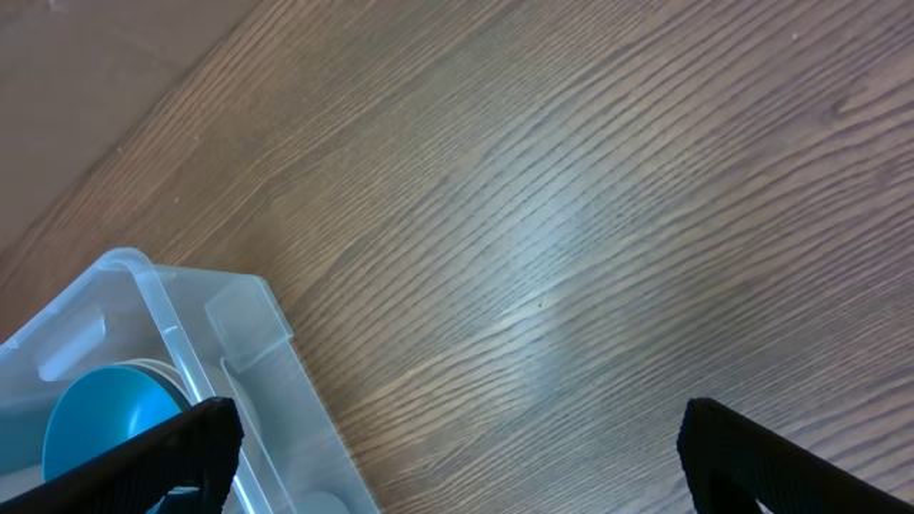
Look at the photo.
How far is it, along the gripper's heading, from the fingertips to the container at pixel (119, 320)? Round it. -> 24 centimeters.
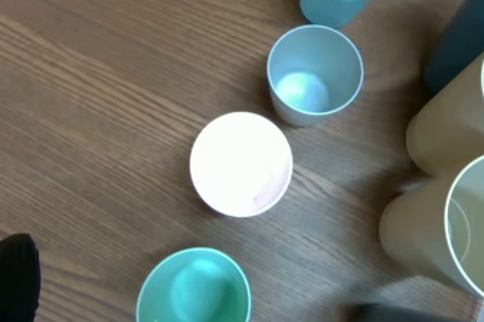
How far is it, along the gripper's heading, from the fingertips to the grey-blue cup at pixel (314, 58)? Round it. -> 32 centimeters.
